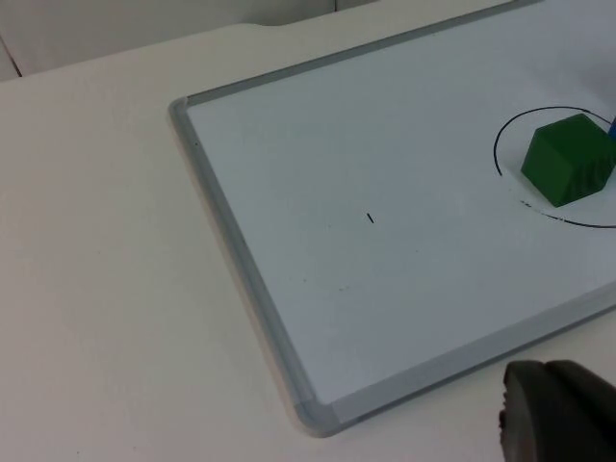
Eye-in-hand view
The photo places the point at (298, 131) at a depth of 57.9 cm.
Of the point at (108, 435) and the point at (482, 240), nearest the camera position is the point at (108, 435).
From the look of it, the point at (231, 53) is 67.8 cm from the camera.
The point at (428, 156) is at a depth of 54.7 cm.
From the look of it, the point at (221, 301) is 45.6 cm from the camera.
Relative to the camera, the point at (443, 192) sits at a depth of 51.7 cm.
